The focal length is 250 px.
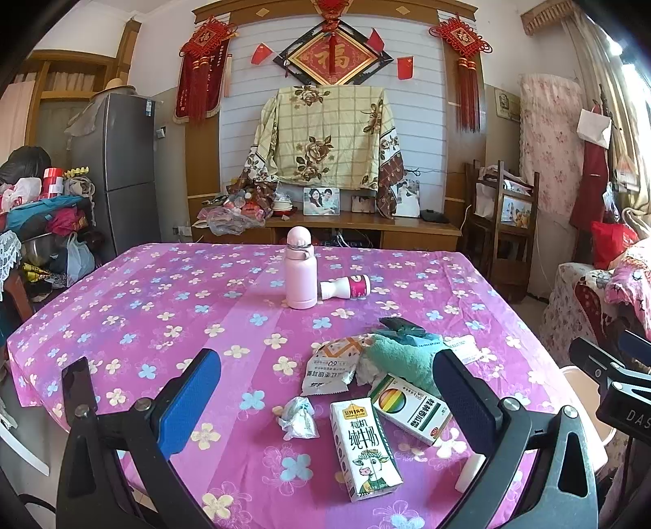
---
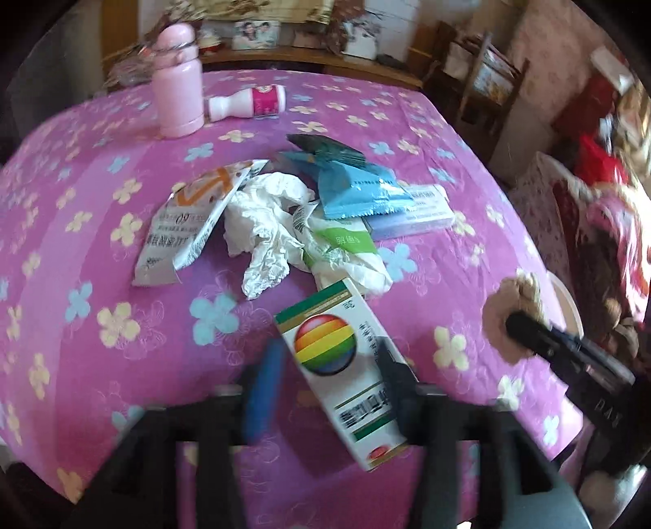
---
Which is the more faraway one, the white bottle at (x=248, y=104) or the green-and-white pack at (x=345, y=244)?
the white bottle
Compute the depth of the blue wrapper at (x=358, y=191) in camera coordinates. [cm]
18.2 cm
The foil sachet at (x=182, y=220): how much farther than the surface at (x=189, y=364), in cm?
2.3 cm
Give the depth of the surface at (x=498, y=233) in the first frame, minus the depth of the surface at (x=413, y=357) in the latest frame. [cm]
110.1 cm
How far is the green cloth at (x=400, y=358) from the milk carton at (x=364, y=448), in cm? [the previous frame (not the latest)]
11.7 cm
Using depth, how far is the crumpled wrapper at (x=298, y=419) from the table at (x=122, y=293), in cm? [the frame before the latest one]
66.3 cm
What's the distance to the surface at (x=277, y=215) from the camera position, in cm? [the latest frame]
18.2 cm
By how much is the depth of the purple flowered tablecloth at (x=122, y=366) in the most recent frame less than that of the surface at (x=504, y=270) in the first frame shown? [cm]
116.7 cm
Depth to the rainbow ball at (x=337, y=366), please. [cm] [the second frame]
12.4 cm
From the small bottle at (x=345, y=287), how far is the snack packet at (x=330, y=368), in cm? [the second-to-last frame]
23.7 cm
